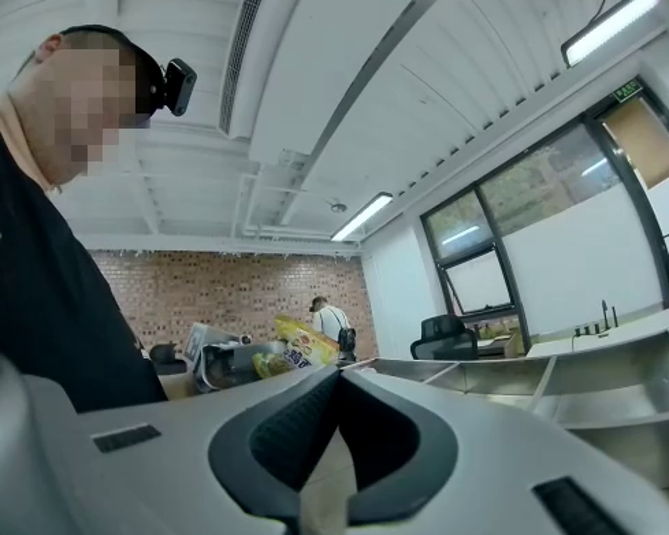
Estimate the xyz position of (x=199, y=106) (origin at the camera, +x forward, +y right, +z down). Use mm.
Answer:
(1202, -1065, -1241)

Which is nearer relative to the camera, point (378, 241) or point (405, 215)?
point (405, 215)

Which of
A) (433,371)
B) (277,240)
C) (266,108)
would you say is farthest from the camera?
(277,240)

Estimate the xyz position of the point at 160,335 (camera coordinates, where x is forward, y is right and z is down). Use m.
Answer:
(2.267, -2.343, 0.915)

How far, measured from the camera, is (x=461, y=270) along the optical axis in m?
2.356

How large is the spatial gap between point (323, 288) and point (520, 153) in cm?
323.4

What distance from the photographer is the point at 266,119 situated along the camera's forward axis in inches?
49.40

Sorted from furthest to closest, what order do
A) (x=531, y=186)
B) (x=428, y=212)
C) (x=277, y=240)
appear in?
(x=277, y=240) → (x=428, y=212) → (x=531, y=186)

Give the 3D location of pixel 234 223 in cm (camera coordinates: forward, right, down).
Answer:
(261.0, -134.3, -58.4)

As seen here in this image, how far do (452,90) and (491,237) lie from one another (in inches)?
62.96

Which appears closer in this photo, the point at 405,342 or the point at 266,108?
the point at 266,108

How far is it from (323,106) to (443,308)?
2507 millimetres

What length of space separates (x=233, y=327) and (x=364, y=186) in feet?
8.351

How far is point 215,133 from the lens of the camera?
147.7 cm

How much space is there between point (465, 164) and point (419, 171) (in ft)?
1.812

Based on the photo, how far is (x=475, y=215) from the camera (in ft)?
7.100

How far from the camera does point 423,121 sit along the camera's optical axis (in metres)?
1.588

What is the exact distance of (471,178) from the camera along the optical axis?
6.938 feet

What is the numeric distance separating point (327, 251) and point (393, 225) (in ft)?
3.702

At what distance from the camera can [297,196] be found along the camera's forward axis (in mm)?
2250

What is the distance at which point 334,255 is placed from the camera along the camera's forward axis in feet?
11.440

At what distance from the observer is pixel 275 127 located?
1.337 meters
